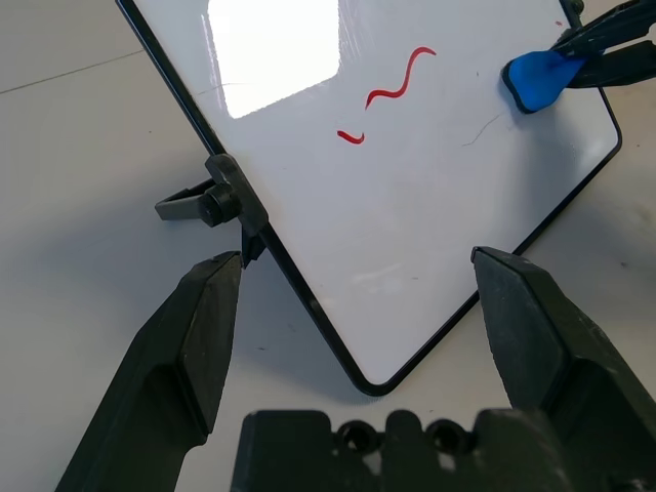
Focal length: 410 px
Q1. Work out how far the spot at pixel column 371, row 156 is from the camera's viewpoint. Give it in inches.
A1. The camera sees the spot at pixel column 371, row 156 at a depth of 3.9 in.

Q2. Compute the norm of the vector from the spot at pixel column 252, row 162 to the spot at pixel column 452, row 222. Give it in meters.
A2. A straight line from the spot at pixel column 252, row 162 to the spot at pixel column 452, row 222 would be 0.058 m long.

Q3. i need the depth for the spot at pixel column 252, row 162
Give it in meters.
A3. The estimated depth of the spot at pixel column 252, row 162 from the camera is 0.084 m.

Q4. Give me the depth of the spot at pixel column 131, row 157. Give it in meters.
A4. From the lens, the spot at pixel column 131, row 157 is about 0.161 m away.

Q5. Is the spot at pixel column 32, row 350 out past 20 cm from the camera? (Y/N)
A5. N

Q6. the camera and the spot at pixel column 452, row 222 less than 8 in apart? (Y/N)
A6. Y

